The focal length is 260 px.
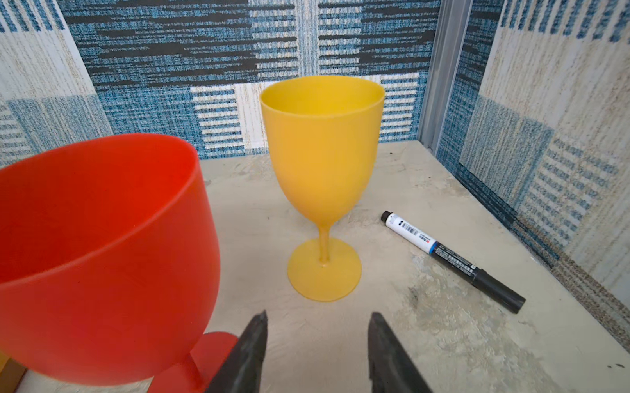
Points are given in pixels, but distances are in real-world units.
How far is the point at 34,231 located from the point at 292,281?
0.19 m

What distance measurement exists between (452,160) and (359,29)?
0.27m

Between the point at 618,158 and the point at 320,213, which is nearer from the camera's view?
the point at 320,213

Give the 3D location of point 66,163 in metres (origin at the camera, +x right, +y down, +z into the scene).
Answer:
(-0.112, -0.014, 0.120)

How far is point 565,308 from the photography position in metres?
0.23

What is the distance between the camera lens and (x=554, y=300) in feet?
0.78

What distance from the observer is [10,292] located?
0.07 meters

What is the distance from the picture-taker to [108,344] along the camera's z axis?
8.8 centimetres

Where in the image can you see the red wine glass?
(81, 254)

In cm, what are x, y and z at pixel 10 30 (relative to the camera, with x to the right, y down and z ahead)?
(-41.8, -21.5, 35.4)

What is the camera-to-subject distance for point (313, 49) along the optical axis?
1.374 feet

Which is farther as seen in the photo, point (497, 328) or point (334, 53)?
point (334, 53)

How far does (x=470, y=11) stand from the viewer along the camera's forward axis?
1.250ft

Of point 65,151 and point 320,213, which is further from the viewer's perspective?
point 320,213

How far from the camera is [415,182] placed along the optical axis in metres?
0.38

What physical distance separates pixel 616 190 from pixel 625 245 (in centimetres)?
4.7

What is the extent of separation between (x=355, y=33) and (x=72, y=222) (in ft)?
1.40

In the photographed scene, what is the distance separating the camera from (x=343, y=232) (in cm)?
30.9
